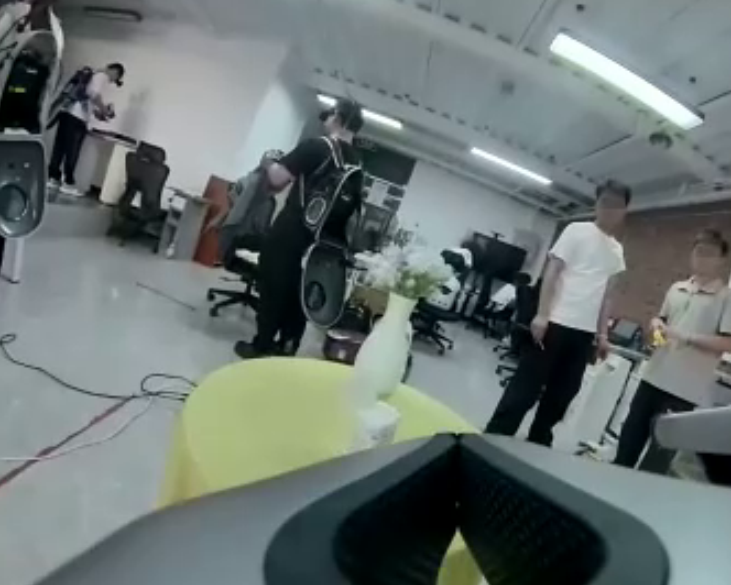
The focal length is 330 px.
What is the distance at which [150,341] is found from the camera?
1.315 meters

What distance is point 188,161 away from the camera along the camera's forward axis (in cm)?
248.2

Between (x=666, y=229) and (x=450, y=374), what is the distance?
2116 millimetres

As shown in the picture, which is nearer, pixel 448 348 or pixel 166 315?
pixel 166 315

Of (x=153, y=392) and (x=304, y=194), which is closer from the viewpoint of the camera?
(x=153, y=392)

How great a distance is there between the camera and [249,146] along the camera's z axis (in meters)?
2.568

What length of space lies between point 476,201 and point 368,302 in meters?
2.040

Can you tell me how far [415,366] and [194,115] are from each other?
8.329 feet

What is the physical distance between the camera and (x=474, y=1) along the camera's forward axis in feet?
4.304

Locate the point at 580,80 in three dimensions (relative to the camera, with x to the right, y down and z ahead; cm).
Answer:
(120.8, -128.7, 149.4)

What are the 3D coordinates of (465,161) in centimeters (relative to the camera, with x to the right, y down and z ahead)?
(97.7, -134.5, 313.8)

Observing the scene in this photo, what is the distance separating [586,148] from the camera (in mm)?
2205

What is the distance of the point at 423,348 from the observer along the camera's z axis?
8.154 feet

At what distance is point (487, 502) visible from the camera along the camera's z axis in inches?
3.24

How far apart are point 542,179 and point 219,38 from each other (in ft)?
10.217

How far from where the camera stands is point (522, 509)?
6.7 cm

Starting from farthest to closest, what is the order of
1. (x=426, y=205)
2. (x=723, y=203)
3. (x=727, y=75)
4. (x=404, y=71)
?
(x=426, y=205), (x=404, y=71), (x=723, y=203), (x=727, y=75)

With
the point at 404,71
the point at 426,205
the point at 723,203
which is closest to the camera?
the point at 723,203

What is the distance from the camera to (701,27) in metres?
0.707

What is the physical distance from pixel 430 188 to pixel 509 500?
359.7 centimetres

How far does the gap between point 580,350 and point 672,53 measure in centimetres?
152.3

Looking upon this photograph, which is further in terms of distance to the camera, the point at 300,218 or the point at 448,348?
the point at 448,348

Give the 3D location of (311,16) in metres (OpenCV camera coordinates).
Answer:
(-0.468, -1.894, 1.964)
